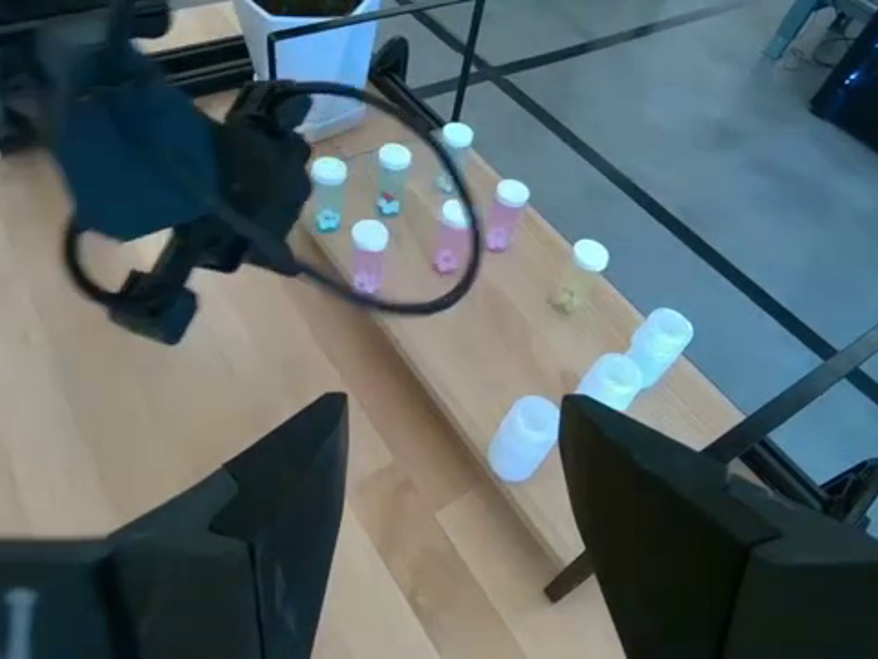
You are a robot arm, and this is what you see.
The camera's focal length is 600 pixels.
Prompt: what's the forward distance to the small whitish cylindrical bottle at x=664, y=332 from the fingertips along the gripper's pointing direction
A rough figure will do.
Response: approx. 28 centimetres

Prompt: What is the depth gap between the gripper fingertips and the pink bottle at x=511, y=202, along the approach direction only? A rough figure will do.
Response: approx. 38 centimetres

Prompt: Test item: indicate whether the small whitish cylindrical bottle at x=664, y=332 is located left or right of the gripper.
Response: right

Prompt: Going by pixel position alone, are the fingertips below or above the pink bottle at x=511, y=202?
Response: below

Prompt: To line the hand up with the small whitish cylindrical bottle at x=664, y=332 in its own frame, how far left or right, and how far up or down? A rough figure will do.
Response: right: 17 centimetres, down: 10 centimetres

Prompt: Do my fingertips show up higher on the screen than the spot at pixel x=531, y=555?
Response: yes

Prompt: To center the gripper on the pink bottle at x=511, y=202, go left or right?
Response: right

